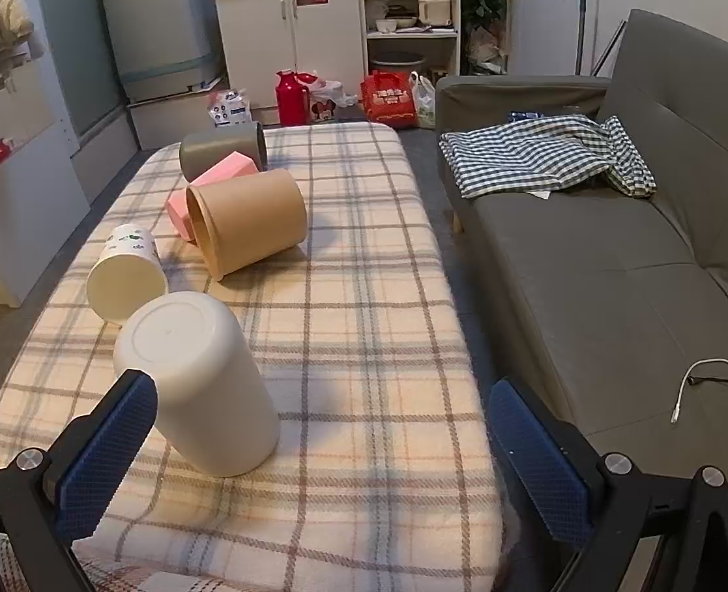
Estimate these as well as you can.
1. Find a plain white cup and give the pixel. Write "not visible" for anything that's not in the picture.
[202, 383]
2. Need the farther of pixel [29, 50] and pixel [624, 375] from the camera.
pixel [29, 50]
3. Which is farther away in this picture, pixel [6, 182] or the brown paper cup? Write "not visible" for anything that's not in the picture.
pixel [6, 182]
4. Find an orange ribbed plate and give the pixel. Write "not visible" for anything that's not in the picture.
not visible
